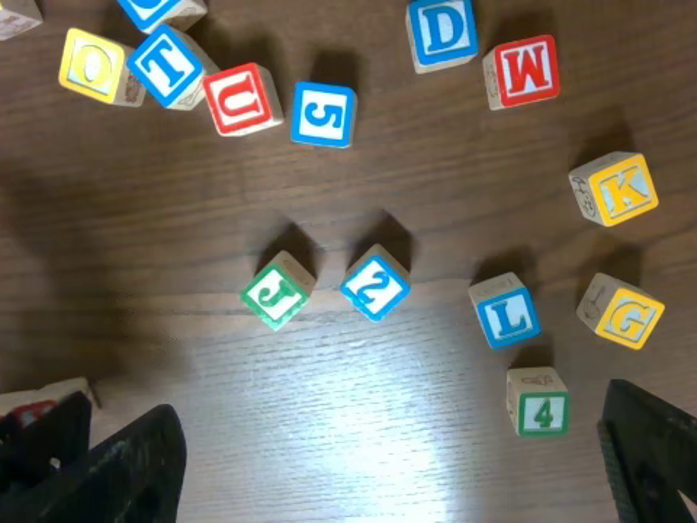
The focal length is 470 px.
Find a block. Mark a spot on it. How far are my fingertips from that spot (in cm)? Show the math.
Where the fingertips would meet: at (376, 432), depth ≈ 9.5 cm
Block: at (612, 182), depth ≈ 24.6 cm
Forward = object depth − fingertip depth = 24.6 − 9.5 = 15.1 cm
Right of the fingertips ≈ 12.3 cm
Down from the fingertips ≈ -7.5 cm
Total distance = √(forward² + right² + down²) = √(15.1² + 12.3² + (-7.5)²) = 20.9 cm
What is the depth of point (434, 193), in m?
0.28
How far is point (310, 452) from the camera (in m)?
0.33
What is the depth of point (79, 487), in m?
0.07
